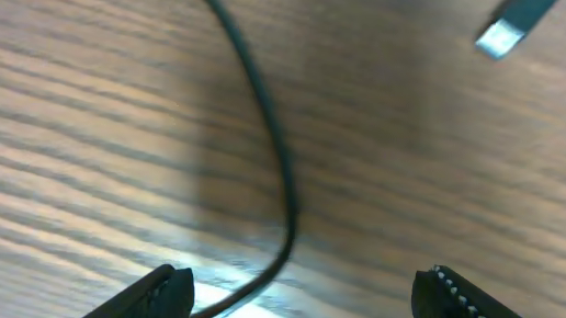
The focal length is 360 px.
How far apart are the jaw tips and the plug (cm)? Approximately 14.3 cm
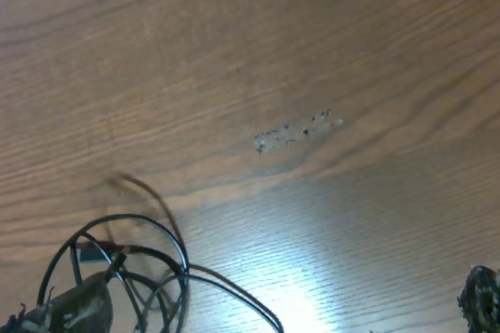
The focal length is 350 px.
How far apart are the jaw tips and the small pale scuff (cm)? Approximately 23.3 cm
